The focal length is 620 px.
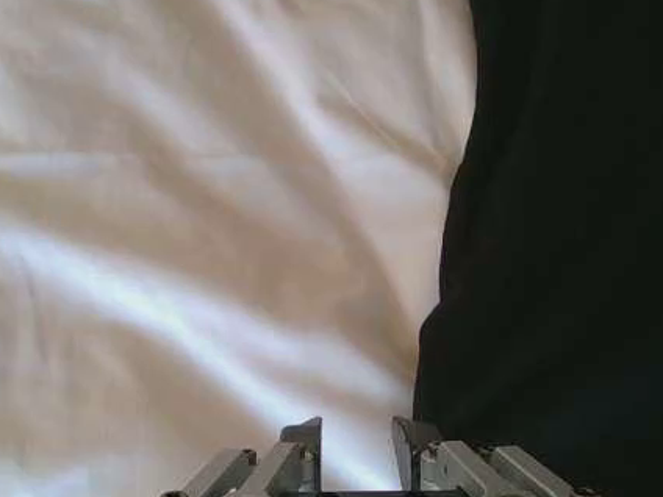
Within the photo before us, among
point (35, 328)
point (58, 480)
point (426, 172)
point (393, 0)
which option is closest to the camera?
point (58, 480)

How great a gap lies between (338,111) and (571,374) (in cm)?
19.2

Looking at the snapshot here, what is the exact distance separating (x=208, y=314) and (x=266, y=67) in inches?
6.46

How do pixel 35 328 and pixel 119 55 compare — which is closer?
pixel 35 328

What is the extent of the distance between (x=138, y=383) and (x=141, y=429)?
21 mm

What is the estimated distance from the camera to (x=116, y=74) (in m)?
0.363

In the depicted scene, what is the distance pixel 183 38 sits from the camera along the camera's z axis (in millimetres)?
382

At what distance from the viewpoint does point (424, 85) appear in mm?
375

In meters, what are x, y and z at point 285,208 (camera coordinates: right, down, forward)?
(-0.025, -0.021, 0.331)

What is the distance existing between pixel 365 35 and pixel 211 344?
221 mm

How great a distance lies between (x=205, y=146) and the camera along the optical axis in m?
0.345

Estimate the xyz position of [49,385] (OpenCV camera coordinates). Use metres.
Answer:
(-0.127, 0.062, 0.272)

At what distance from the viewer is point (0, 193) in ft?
1.041

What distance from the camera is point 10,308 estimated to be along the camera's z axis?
28.8 centimetres

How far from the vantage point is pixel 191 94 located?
1.186 feet

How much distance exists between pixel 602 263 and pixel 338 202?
0.140m

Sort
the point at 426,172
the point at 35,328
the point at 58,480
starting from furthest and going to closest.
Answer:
the point at 426,172 > the point at 35,328 > the point at 58,480

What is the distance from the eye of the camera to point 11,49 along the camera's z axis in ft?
1.200

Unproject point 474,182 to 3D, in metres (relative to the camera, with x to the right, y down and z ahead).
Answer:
(0.077, -0.036, 0.338)

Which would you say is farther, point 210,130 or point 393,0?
point 393,0

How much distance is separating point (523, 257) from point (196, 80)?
0.691 feet

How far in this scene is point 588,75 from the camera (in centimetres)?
38.1

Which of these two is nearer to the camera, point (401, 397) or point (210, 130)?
point (401, 397)
